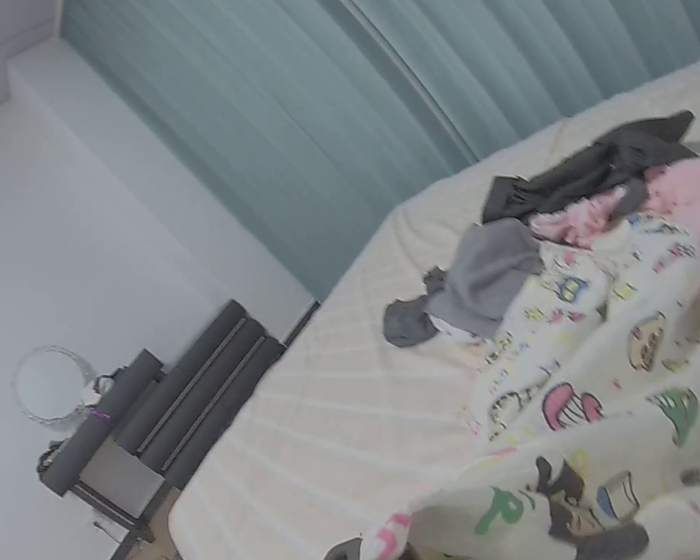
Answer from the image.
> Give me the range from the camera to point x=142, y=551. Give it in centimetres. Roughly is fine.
185 cm
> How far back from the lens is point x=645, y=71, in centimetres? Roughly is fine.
102 cm
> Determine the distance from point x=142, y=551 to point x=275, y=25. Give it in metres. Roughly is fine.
3.03 m
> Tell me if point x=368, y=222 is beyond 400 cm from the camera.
no
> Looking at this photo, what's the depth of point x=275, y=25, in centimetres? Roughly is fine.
160 cm
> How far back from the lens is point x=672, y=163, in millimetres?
426 mm
